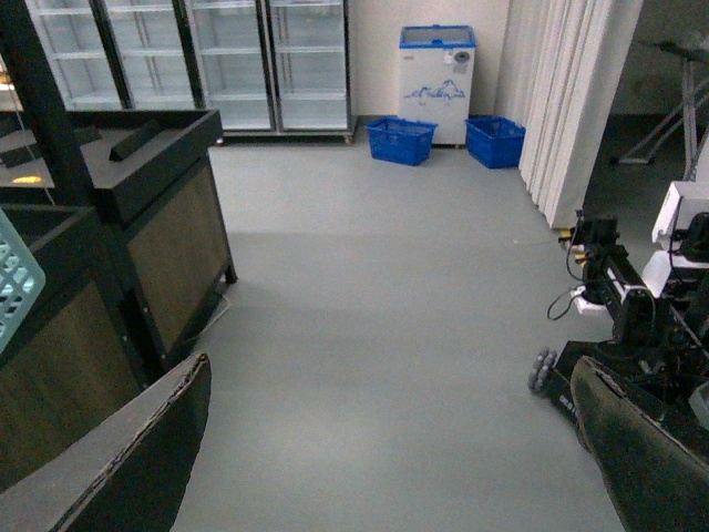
- Range to the spot at [613, 431]?
1: 8.6 centimeters 2: 18.2 centimeters 3: 4.1 centimeters 4: 1.9 centimeters
- 1
- In this picture, how far from the camera is the spot at [134, 450]?
1: 3.5 centimeters 2: 7.0 centimeters 3: 14.2 centimeters 4: 1.7 centimeters
- 2
- How far off is the spot at [636, 441] from whoever took this picture?
1: 35.2 centimeters 2: 8.0 centimeters 3: 16.8 centimeters
- 2
